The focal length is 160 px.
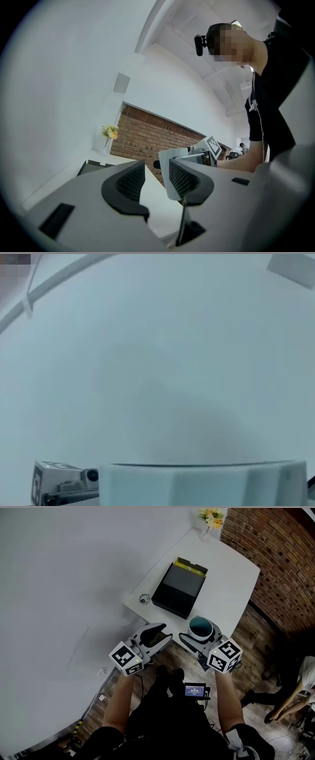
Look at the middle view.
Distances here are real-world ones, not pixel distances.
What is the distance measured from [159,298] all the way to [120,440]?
527 mm

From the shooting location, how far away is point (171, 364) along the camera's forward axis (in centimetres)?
51.1

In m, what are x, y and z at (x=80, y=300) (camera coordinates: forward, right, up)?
(0.746, -0.364, 0.372)

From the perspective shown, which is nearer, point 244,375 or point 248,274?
point 244,375

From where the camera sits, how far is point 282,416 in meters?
0.367

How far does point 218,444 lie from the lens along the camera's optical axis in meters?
0.395

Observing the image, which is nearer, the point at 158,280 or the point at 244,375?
the point at 244,375

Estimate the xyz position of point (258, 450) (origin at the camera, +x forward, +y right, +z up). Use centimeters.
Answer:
(35.7, 27.6, -19.4)

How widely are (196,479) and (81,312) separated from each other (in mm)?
813

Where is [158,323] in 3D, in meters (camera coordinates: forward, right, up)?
(0.579, -0.001, 0.199)

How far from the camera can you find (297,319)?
45.7cm

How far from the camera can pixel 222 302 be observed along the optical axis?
1.811ft

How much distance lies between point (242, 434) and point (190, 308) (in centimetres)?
47.0

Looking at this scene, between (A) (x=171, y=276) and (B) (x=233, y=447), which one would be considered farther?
(A) (x=171, y=276)

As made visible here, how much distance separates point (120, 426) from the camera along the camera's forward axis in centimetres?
48.9

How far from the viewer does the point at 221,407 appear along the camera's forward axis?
428 mm

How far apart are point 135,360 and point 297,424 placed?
1.829ft

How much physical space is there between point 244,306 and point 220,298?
9.7 cm

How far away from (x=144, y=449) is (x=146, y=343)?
0.339m

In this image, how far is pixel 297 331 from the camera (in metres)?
0.442

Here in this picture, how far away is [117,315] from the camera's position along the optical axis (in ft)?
2.112
